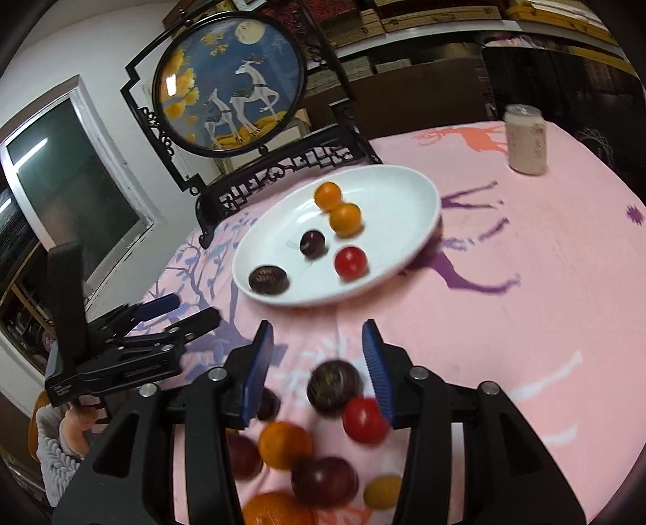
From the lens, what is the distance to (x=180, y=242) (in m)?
1.268

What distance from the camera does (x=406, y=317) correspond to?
18.8cm

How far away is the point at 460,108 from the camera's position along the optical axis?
29.90 inches

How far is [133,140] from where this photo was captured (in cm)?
92.9

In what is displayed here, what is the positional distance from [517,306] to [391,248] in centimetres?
13.5

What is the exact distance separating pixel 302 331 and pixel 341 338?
0.041m

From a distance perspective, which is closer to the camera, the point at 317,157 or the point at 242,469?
the point at 242,469

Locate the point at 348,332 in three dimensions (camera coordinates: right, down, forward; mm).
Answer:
(24, 57, 199)

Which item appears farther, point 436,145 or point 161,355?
point 436,145

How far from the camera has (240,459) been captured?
4.84 inches

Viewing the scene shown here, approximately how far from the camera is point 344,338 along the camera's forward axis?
198 mm

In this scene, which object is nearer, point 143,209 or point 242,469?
point 242,469

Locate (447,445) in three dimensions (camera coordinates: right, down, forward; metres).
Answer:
(0.033, 0.047, 0.045)

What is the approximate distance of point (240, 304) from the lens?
0.288 meters

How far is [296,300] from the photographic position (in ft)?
0.653

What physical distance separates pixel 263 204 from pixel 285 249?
0.201 metres

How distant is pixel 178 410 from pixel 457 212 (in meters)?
0.291

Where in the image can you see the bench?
(545,283)
